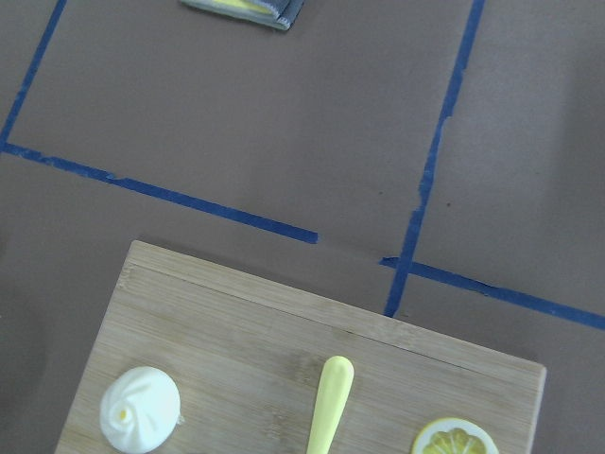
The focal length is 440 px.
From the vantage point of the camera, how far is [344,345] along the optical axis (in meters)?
0.327

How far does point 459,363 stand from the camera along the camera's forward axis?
31.5cm

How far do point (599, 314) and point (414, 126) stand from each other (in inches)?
7.92

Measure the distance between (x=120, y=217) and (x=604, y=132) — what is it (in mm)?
413

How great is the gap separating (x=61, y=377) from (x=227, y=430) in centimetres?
15.8

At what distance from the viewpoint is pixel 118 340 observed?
352mm

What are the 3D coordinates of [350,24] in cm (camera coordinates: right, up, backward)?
(4.3, 18.3, -39.7)

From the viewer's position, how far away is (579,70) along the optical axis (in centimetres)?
36.0

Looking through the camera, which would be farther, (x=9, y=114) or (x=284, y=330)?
(x=9, y=114)

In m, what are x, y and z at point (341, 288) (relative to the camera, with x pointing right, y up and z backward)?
(0.031, -0.050, -0.351)

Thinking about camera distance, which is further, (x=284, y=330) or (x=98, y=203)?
(x=98, y=203)

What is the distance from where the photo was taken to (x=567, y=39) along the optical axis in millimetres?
366

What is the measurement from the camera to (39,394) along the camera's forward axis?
0.370 meters

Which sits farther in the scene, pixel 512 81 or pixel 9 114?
pixel 9 114

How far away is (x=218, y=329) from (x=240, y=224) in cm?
8.9

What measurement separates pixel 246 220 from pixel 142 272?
0.096m

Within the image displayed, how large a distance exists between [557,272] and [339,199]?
17.6 centimetres

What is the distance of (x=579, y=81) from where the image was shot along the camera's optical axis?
0.358 meters

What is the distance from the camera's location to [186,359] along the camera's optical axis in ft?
1.114

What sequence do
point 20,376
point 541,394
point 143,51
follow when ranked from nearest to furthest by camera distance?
point 541,394 < point 20,376 < point 143,51

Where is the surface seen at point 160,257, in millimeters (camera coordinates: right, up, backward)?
(-118, -27, -363)

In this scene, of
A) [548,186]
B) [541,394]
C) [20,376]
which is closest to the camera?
[541,394]

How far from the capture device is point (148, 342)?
34.7 cm
